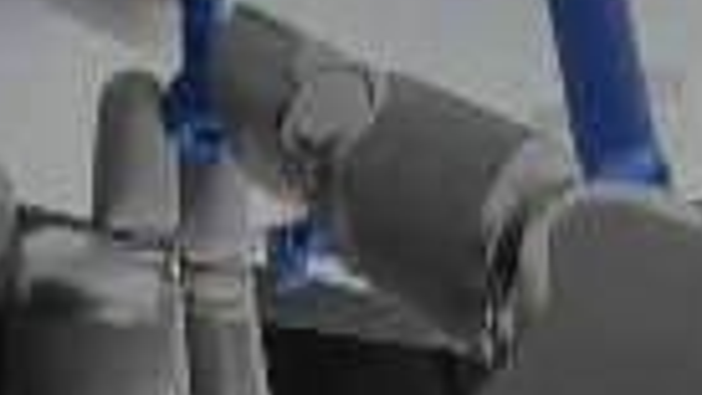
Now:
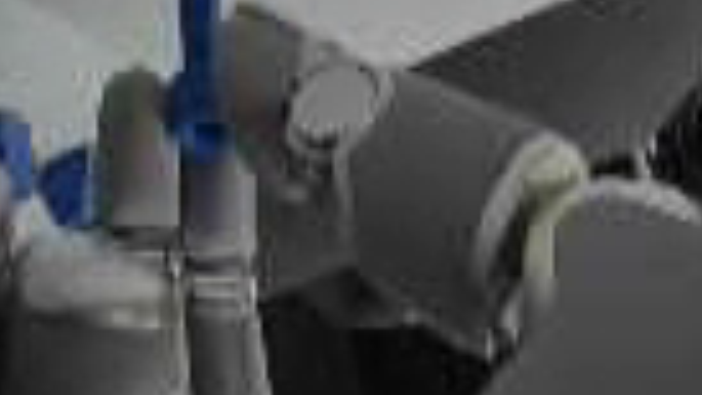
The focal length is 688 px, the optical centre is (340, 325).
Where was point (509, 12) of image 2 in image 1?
out of view
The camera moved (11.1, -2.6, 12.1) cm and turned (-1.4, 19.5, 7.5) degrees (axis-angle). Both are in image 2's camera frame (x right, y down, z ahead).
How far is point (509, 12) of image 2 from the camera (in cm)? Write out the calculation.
Same point in image 1: out of view, so can't triangulate
Depth by eye ≈ 23.0 cm
